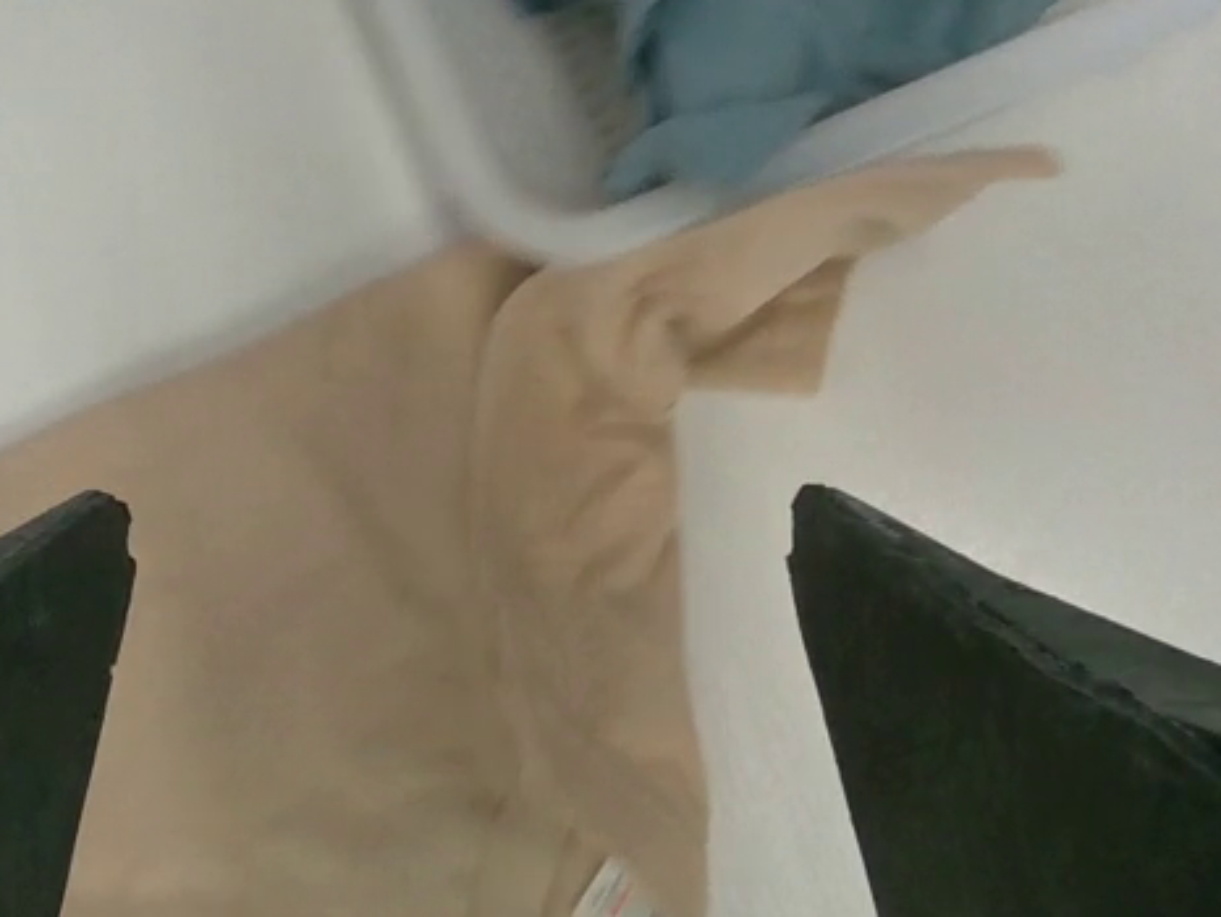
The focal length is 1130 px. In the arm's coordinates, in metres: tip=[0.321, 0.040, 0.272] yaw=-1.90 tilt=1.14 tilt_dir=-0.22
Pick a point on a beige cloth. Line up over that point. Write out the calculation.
Beige cloth: at (402, 737)
Spot straight below the gripper: (645, 604)
Error right in the picture ~ -0.088 m
Error up in the picture ~ -0.045 m
Picture right, in the arm's axes = (cos(yaw), sin(yaw)) = (cos(-1.90), sin(-1.90)) = (-0.323, -0.946)
Picture up, in the arm's axes = (-sin(yaw), cos(yaw)) = (0.946, -0.323)
Move = error right * picture right + error up * picture up = -0.088 * (-0.323, -0.946) + (-0.045) * (0.946, -0.323) = (-0.014, 0.098) m
New position = tip + move = (0.321, 0.040) + (-0.014, 0.098) = (0.307, 0.138) m
Distance to move = sqrt((-0.014)**2 + 0.098**2) = 0.099 m
Already lined up (within 0.02 m)? 0.099 >= 0.02, so no
